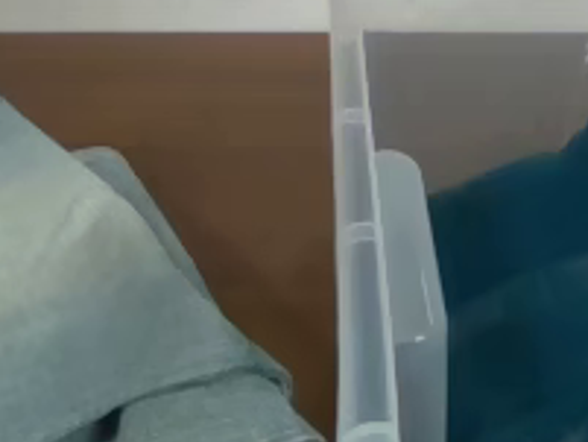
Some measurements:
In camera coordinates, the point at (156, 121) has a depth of twenty-one inches.
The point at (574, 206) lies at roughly twelve inches from the camera.
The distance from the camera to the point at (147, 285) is twelve inches.
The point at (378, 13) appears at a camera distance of fourteen inches.
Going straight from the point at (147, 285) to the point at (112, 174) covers four inches.
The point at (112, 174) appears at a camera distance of sixteen inches.
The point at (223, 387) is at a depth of eleven inches.
